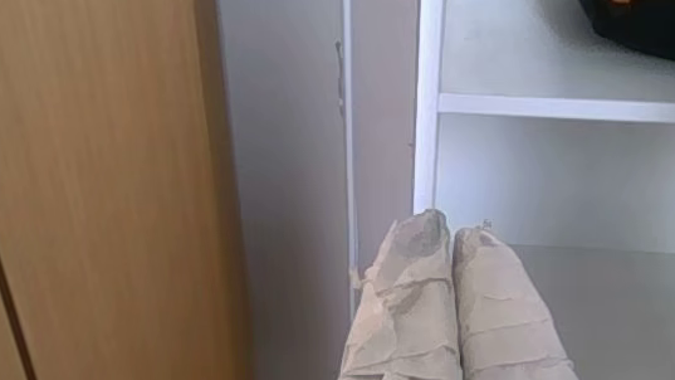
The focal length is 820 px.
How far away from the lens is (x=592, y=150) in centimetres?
118.8

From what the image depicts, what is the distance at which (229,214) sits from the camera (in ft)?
1.668

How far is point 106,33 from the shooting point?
433 millimetres

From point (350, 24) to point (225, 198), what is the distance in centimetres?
14.9

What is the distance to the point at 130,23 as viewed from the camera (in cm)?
43.1

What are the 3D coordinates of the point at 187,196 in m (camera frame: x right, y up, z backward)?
(-0.085, -0.005, -0.476)

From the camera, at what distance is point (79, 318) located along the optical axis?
20.24 inches

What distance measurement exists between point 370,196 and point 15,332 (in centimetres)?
26.4

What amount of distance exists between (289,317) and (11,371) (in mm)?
216

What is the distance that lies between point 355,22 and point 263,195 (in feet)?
0.456

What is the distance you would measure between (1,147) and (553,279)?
2.930 ft

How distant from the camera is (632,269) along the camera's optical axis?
3.971 feet

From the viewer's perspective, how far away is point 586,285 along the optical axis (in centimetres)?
118.1

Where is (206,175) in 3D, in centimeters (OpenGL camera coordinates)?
(-7.3, 0.7, -47.1)

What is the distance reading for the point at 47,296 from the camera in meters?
0.507

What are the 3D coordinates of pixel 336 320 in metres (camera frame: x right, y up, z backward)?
(-0.001, -0.106, -0.664)

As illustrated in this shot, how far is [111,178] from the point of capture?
0.470 meters

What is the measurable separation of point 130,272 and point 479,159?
0.793 meters
